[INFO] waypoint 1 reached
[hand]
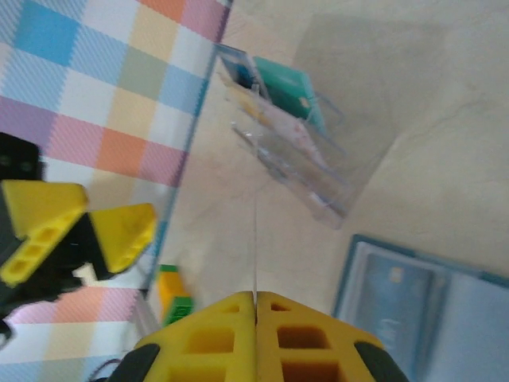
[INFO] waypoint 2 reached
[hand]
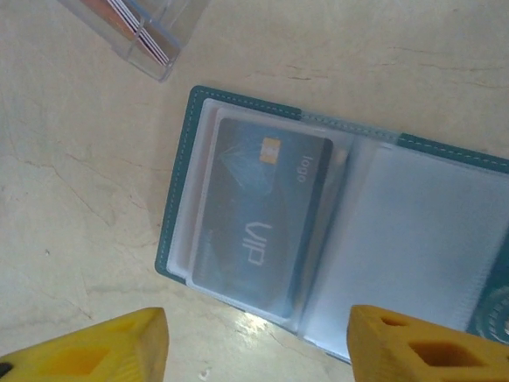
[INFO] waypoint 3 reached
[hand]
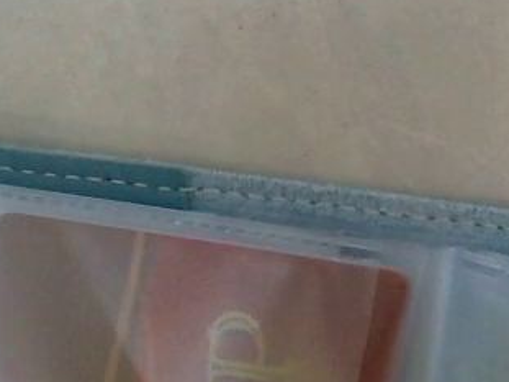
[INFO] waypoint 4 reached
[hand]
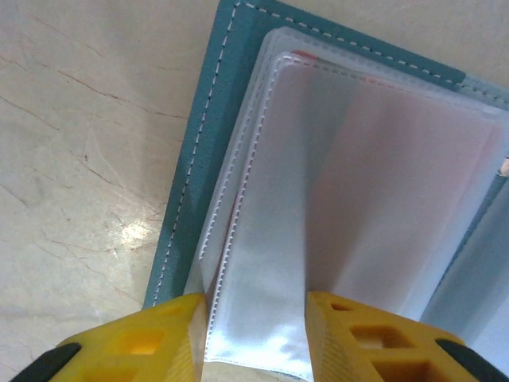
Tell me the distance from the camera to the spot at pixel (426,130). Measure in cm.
7.0
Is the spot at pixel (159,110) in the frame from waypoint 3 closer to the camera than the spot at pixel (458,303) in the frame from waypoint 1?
yes
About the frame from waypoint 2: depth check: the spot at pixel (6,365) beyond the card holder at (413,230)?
no
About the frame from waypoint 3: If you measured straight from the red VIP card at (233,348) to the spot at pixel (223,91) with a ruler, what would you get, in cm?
3.3
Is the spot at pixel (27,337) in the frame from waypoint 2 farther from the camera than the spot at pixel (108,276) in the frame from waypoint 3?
yes
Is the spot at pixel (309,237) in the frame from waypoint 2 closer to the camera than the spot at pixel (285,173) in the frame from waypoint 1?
yes
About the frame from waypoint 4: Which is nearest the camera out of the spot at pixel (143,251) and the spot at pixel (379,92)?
spot at pixel (379,92)
